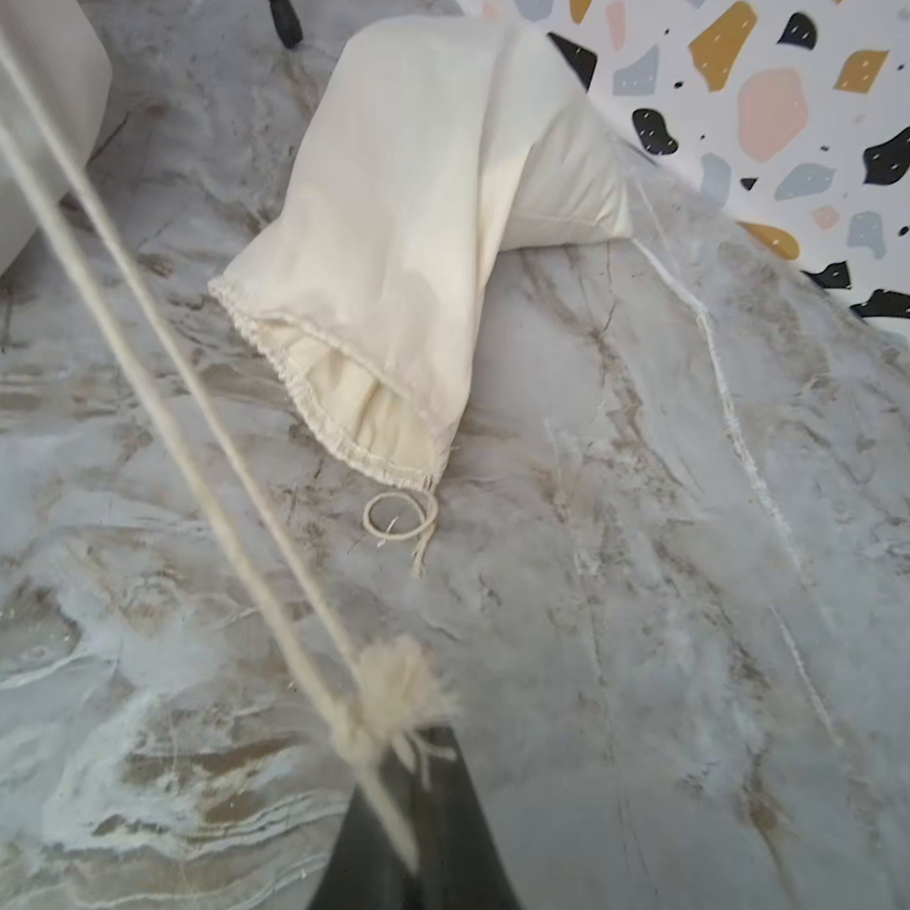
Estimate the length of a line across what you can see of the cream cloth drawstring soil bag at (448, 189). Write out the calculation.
Actual size ≈ 23.7 cm
Edges: (291, 395), (556, 50)
Size in the image = √((556 − 291)² + (395 − 50)²) = 435 px
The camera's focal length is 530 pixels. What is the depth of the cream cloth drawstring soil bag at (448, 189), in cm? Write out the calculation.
Depth = focal length × actual size / size in the image = 530 × 23.7 / 435 = 28.9 cm
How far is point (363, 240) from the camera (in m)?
0.263
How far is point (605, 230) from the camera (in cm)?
36.4
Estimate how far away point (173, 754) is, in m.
0.204
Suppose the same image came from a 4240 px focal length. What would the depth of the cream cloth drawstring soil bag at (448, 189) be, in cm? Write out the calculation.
Depth = focal length × actual size / size in the image = 4240 × 23.7 / 435 = 231.0 cm
